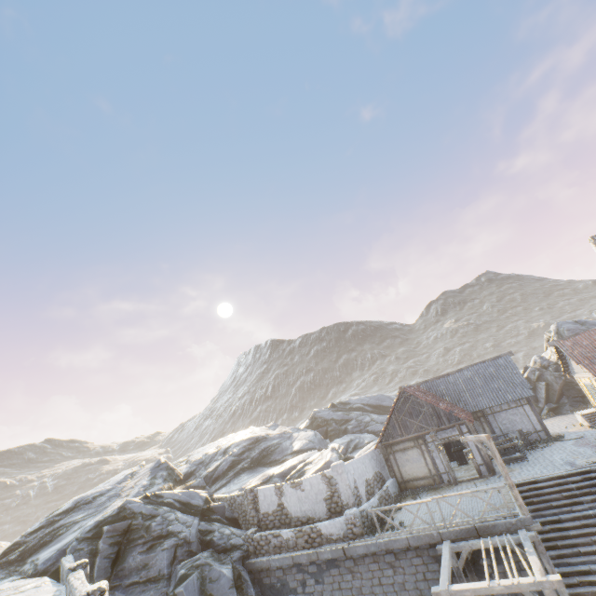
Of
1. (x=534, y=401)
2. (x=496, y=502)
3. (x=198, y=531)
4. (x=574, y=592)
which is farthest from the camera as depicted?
(x=534, y=401)

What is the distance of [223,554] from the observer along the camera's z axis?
16.1 metres

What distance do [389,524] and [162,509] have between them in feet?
42.1

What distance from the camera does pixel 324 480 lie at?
53.9 feet

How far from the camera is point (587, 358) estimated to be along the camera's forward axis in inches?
822

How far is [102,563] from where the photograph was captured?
15273 millimetres

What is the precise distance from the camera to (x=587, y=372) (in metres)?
20.8

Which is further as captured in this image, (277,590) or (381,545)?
(277,590)

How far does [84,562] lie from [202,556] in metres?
5.47

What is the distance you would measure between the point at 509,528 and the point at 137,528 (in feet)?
59.8

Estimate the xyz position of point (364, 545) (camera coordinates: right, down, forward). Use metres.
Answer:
(3.07, 11.38, 13.72)

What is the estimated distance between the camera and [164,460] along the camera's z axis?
25.6 m

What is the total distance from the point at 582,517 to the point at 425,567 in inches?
274

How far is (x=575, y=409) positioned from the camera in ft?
84.1

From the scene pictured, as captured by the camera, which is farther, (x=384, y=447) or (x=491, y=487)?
(x=384, y=447)

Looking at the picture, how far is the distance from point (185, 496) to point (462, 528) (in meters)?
15.7

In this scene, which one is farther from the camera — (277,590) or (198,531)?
(198,531)

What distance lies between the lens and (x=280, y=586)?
15.0m

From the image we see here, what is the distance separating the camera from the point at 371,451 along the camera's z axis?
19.4m

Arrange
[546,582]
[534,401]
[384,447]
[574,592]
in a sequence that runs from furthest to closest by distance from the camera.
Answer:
[534,401] → [384,447] → [574,592] → [546,582]

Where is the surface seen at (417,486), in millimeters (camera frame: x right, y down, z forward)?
(7404, 11667, 18438)

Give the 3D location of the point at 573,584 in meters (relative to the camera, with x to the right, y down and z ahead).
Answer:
(10.21, 10.62, 11.05)

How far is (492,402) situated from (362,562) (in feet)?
46.6
